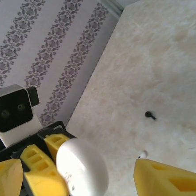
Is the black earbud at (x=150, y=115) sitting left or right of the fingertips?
The black earbud at (x=150, y=115)? right.
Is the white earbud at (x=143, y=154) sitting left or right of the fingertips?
The white earbud at (x=143, y=154)? right.
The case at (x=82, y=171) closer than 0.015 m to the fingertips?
no
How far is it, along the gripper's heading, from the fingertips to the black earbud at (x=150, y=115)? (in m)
0.305 m from the fingertips.
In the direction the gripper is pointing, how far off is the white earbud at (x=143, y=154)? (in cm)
The white earbud at (x=143, y=154) is 24.9 cm ahead.
